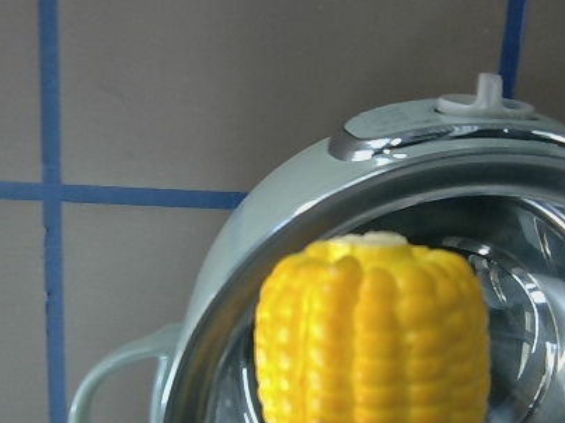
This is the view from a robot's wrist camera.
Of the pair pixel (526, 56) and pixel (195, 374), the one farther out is pixel (526, 56).
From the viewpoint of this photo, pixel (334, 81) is 13.7 inches away.
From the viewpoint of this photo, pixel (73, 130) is 13.9 inches away.
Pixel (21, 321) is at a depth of 14.8 inches.
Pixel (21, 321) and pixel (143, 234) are 3.5 inches apart.
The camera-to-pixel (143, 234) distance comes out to 14.4 inches.
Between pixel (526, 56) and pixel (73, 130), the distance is 9.6 inches.
